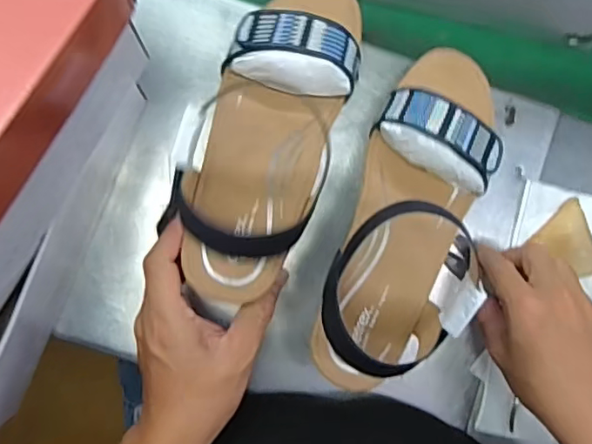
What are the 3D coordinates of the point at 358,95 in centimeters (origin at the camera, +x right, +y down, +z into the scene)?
(5.0, -10.3, 45.5)

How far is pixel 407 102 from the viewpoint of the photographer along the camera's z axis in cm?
39.1

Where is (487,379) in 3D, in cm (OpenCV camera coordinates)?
(15.2, 12.5, 45.1)

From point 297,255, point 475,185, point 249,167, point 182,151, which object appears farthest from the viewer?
point 297,255

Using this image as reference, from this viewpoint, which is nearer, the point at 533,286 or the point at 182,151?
the point at 182,151

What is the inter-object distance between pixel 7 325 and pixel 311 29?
0.27 meters

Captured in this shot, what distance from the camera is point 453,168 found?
0.39 metres

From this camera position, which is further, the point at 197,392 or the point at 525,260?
the point at 525,260

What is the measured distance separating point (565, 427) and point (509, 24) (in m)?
0.31

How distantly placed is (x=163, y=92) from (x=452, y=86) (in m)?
0.22

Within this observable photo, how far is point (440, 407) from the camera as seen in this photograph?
1.470 ft

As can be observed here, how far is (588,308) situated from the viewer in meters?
0.38

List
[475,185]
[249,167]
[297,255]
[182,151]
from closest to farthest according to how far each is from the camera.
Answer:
[182,151], [249,167], [475,185], [297,255]

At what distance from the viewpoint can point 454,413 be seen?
44.8 centimetres

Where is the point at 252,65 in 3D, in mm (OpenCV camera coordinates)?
(-30, -108, 384)

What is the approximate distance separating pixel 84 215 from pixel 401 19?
0.990 feet

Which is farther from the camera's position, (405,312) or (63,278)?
(63,278)

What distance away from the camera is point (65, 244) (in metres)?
0.42

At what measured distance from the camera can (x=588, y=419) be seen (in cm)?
35.1

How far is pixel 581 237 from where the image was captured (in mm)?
461

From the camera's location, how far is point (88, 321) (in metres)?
0.43

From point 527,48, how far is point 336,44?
0.20 metres

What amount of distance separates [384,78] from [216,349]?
257 mm
